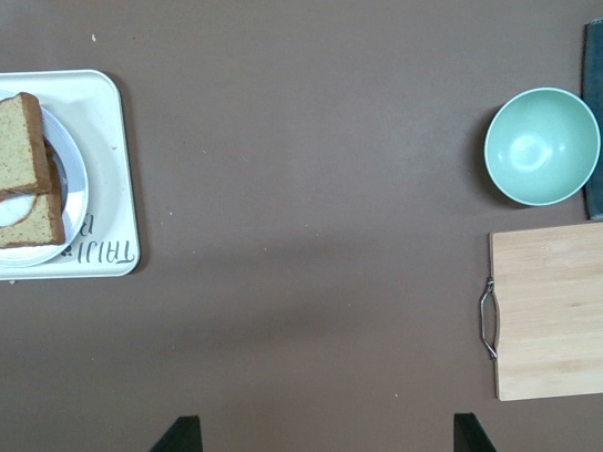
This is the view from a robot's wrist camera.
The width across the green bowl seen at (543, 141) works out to 130 mm.
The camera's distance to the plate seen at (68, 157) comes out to 559 mm.
